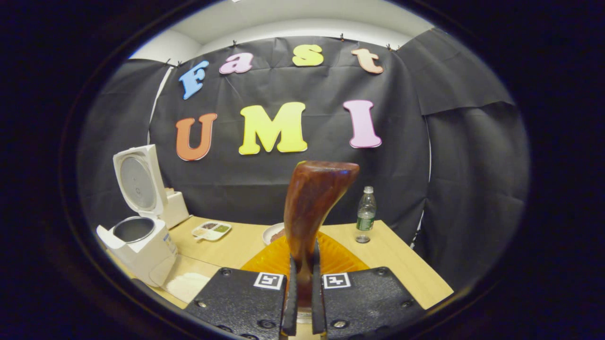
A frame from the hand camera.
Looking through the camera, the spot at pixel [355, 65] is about 0.654 m away.
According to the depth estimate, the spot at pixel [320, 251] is 0.097 m from the camera.
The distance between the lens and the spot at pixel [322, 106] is 0.705 m.
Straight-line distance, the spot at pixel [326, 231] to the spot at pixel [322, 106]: 0.672 m.
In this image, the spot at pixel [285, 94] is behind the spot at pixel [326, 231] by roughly 0.134 m.
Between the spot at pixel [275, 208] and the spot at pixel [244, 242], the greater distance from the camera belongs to the spot at pixel [275, 208].
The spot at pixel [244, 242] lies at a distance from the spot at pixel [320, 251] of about 0.501 m.
